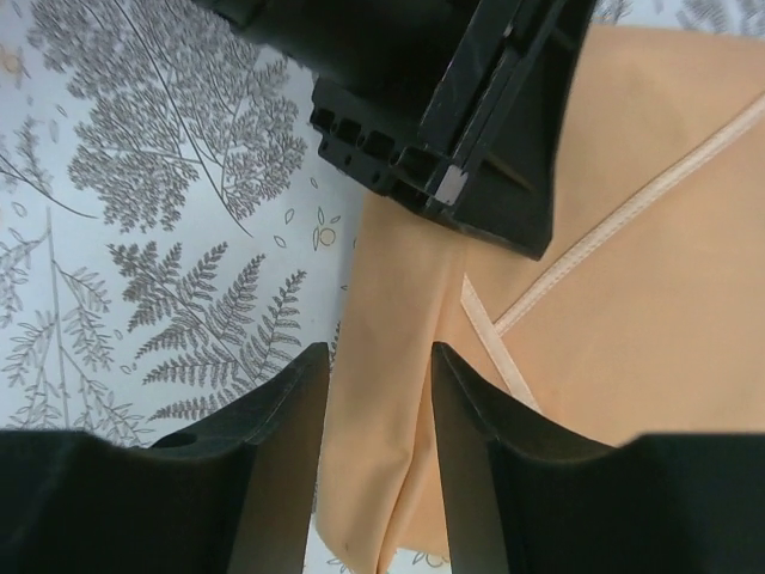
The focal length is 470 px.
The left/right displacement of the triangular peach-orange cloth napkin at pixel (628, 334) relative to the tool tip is 0.11 meters to the right.
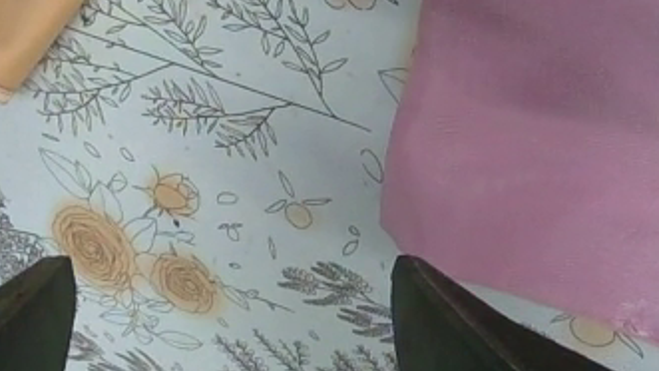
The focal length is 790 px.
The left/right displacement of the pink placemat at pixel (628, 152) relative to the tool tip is 0.09 meters to the right.
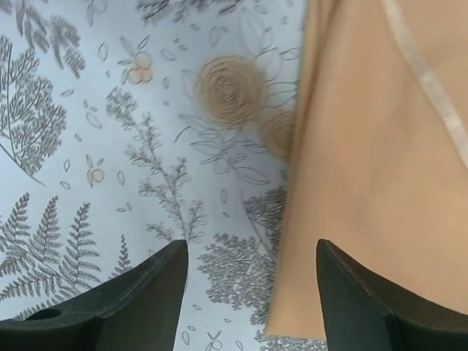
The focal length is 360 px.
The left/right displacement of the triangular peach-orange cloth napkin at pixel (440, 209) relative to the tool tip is 0.11 meters to the right.
